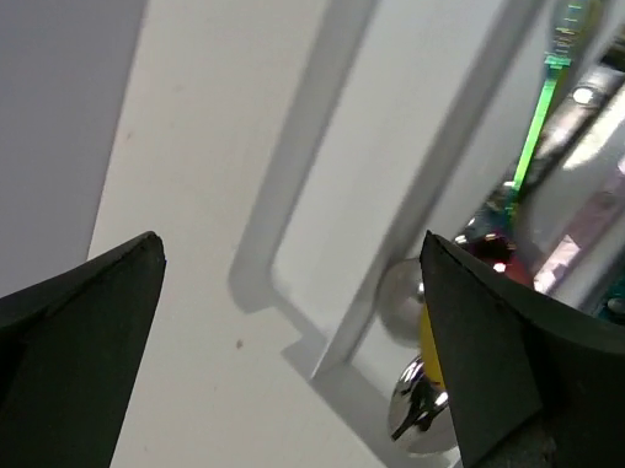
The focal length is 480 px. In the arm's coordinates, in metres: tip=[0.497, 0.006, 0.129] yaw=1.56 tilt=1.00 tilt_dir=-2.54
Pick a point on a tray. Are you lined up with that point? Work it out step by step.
Tray: at (409, 112)
Going straight down, the gripper lands at: (456, 205)
Gap right in the image: about -0.028 m
Gap up in the image: about 0.045 m
Image right, in the arm's axes = (cos(yaw), sin(yaw)) = (cos(1.56), sin(1.56)) = (0.011, 1.000)
Image up, in the arm's axes = (-sin(yaw), cos(yaw)) = (-1.000, 0.011)
Move = gap right * image right + gap up * image up = -0.028 * (0.011, 1.000) + 0.045 * (-1.000, 0.011) = (-0.045, -0.028) m
New position = tip + move = (0.497, 0.006) + (-0.045, -0.028) = (0.452, -0.022) m
Length of the move = sqrt((-0.045)^2 + (-0.028)^2) = 0.053 m
Lined up (within 0.02 m)? 0.053 >= 0.02, so no
